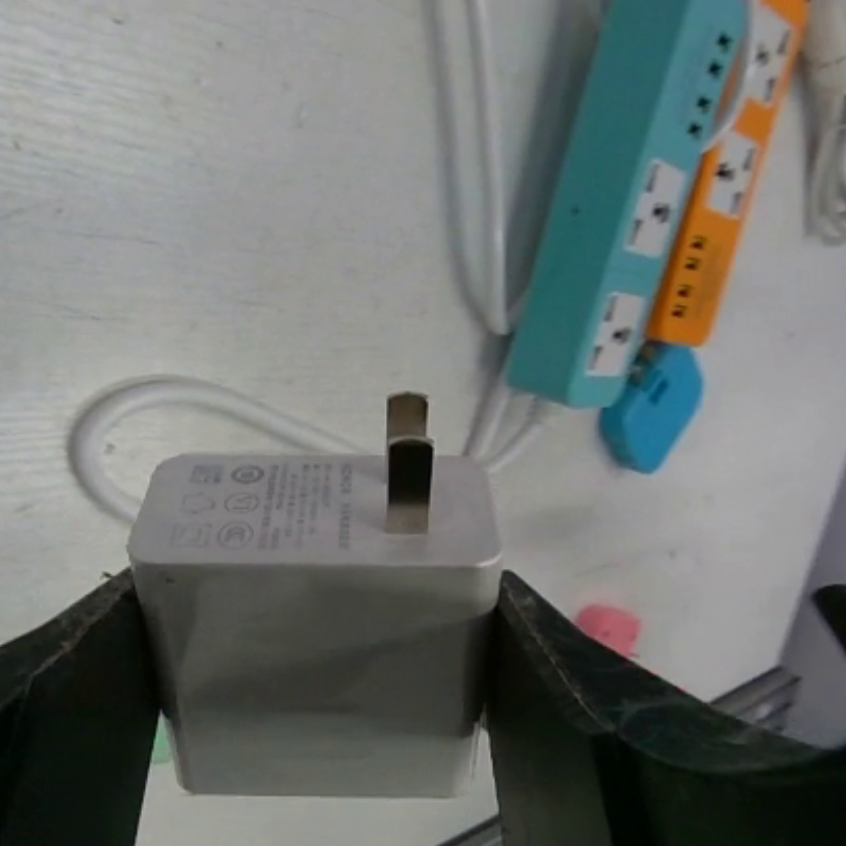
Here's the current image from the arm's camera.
Query: Which direction on screen, down or up, brings the teal power strip to the blue plug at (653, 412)?
Result: Down
Query: Which way, left or right, should the white plug adapter be dragged across the image to reach the blue plug?
Result: Right
Query: To reach the white plug adapter, which way would the teal power strip need to slide across the image, right or left?
Result: Left
